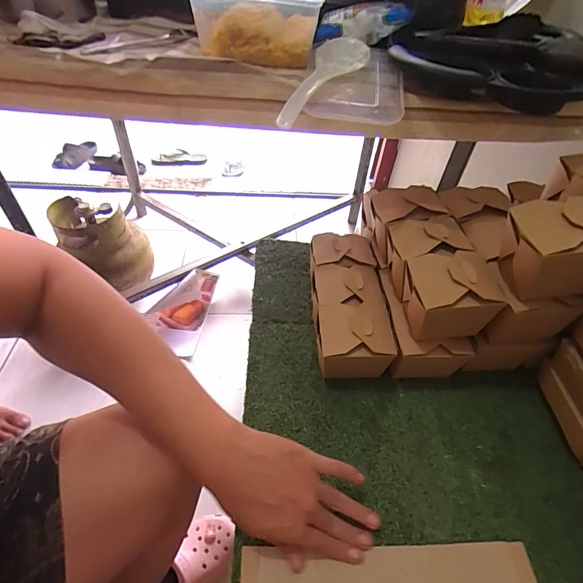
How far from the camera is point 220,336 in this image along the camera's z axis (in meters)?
1.17

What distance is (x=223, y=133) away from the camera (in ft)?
5.67

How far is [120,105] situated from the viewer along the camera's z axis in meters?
0.49

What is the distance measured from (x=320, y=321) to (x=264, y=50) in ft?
1.17

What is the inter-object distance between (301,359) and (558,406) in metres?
0.36

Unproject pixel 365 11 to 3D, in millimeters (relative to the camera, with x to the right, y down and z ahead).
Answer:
(99, -376, 502)

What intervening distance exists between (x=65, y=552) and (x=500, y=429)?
0.53 metres

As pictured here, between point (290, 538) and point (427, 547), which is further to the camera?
point (427, 547)

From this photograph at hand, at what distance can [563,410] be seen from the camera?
503 millimetres

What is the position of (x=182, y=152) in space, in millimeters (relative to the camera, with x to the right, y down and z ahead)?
(-574, -733, 1978)

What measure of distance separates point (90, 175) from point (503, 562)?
6.571ft

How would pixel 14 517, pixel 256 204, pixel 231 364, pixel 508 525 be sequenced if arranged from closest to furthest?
pixel 14 517 → pixel 508 525 → pixel 231 364 → pixel 256 204

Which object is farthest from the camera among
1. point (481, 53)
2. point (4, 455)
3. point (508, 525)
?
point (481, 53)

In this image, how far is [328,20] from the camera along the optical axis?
0.52 m

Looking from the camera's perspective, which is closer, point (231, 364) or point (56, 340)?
point (56, 340)

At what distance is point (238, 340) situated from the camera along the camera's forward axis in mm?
1178

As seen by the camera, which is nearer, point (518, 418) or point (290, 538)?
point (290, 538)

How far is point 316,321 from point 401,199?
223mm

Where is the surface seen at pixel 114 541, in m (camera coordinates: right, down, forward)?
(-0.178, 0.251, 0.376)

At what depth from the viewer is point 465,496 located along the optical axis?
453mm

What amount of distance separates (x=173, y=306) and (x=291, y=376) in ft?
2.15

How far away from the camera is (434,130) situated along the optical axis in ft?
1.56

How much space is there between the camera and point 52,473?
36.1 cm
